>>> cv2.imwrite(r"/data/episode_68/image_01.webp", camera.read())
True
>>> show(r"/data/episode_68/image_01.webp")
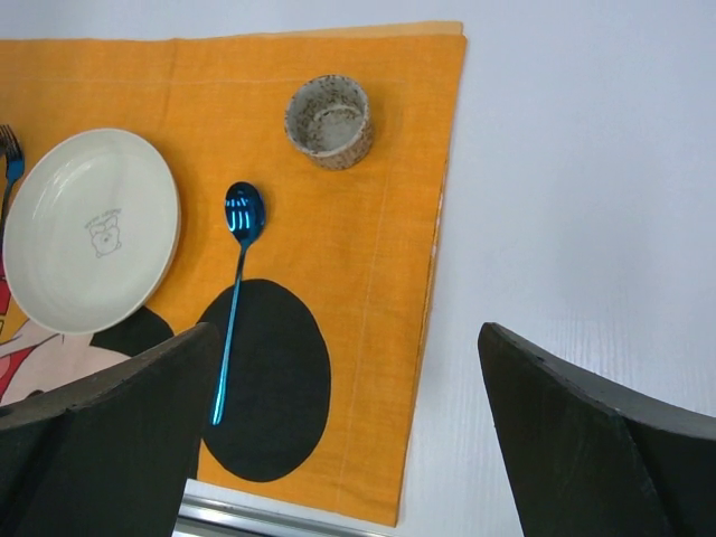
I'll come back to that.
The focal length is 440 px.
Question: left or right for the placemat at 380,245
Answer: right

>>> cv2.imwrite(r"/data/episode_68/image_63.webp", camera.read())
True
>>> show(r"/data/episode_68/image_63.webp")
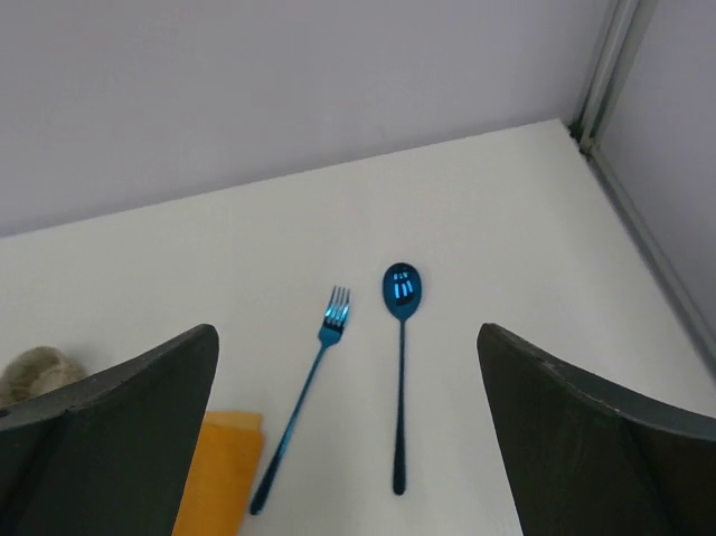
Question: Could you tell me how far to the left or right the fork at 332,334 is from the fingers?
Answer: left: 20 mm

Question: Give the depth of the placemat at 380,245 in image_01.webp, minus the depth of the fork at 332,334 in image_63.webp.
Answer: -69 mm

